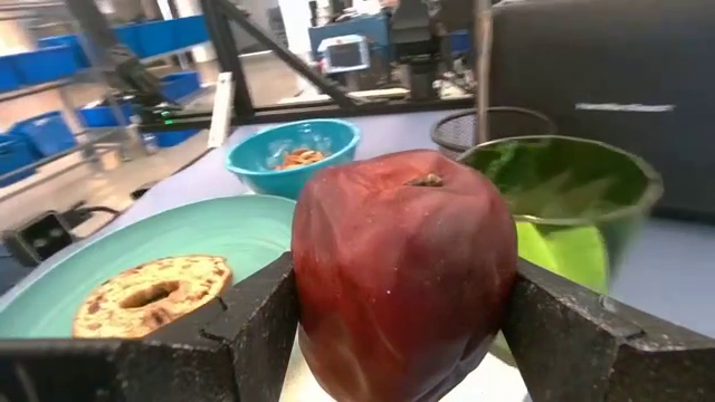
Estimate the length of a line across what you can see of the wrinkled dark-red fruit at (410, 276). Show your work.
Physical size ≈ 5.2 cm
Endpoints: (298, 284), (515, 269)
Apparent size = √((515 − 298)² + (284 − 269)²) = 218 px
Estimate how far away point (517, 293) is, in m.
0.09
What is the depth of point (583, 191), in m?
0.22
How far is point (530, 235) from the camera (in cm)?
18.3
